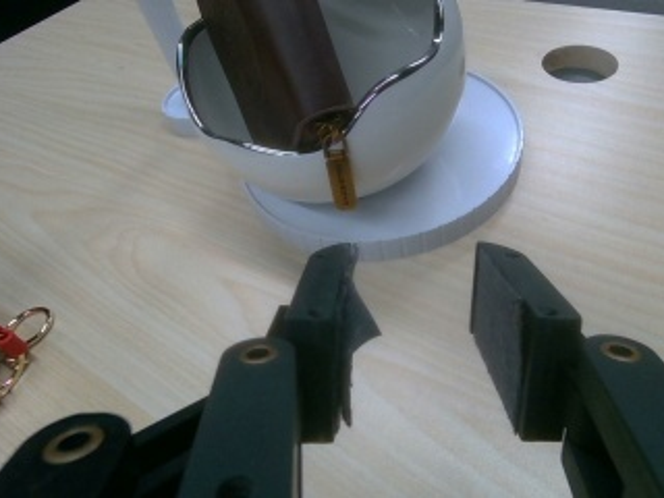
camera range to the spot at pixel (380, 28) - 10 inches
sensor-to-spot at pixel (428, 299) distance - 8 inches
the spot at pixel (88, 189) camera depth - 12 inches
the spot at pixel (339, 30) distance from viewpoint - 10 inches
